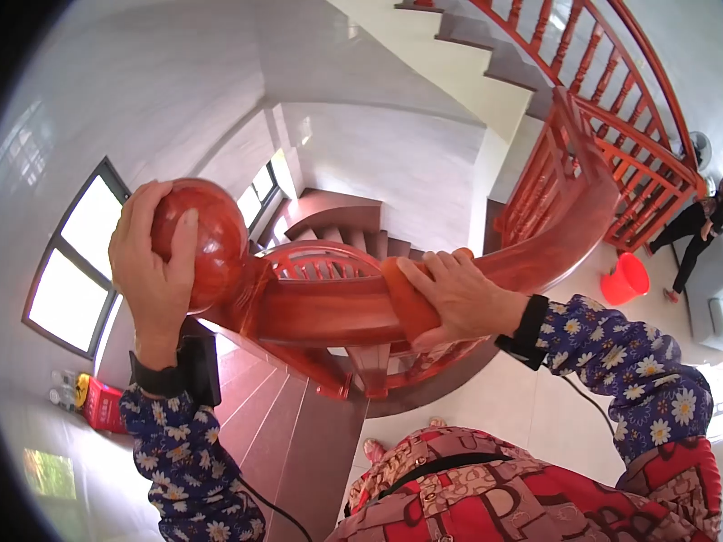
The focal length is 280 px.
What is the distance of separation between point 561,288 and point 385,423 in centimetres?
124.5

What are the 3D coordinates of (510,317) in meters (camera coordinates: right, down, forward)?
(0.161, 0.052, 0.271)

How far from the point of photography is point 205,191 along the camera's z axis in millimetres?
221

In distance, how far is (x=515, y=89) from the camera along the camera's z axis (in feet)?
3.32

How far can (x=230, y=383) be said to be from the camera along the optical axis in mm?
1676

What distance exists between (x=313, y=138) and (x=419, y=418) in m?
3.81

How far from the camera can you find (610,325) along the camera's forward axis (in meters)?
0.20

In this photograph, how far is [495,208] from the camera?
1.64 m

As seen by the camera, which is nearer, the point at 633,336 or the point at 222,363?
the point at 633,336

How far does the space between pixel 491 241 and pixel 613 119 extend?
106.0cm

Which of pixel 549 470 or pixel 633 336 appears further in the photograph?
pixel 633 336

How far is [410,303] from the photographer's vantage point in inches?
13.63

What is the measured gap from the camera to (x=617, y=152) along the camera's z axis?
98.7 cm

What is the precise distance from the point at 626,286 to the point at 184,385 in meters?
2.04

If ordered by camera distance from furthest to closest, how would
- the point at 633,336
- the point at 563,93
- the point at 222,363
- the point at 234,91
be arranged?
the point at 234,91
the point at 222,363
the point at 563,93
the point at 633,336

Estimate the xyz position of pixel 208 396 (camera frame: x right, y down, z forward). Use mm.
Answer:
(-152, 118, 220)

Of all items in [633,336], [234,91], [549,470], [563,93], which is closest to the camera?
[549,470]

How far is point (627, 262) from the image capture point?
1.12 m

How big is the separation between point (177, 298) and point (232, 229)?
87 mm

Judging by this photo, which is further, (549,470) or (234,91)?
(234,91)

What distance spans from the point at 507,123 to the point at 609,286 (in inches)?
47.17

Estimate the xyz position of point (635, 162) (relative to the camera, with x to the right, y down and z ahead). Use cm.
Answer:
(159.4, -68.4, 94.5)

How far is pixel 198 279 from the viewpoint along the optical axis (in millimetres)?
225
